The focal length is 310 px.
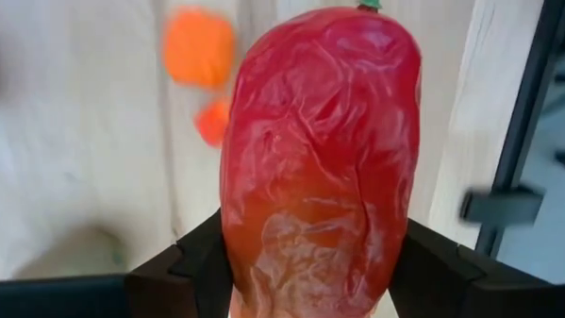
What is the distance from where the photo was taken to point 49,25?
166 mm

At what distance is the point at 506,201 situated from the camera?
21.7cm

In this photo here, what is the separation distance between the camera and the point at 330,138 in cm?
7.2

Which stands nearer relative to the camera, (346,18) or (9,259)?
(346,18)

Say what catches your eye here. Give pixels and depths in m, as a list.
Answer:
- oblong fruit (319, 160): 0.073 m

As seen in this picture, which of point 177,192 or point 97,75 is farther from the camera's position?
point 177,192

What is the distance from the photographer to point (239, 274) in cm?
8.2

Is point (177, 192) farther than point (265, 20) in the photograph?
Yes

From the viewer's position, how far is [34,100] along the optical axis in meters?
0.178

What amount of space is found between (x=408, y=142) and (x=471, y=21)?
0.505 feet

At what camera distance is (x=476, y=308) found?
57mm

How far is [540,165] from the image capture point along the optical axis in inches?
8.44

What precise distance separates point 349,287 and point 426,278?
0.062 ft

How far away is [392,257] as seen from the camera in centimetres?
8.0

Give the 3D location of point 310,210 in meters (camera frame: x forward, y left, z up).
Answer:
(0.074, -0.007, -0.013)

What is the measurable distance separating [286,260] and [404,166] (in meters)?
0.038

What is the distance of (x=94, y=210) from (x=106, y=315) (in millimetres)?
199

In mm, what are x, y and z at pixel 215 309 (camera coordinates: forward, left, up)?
(73, 16, -36)
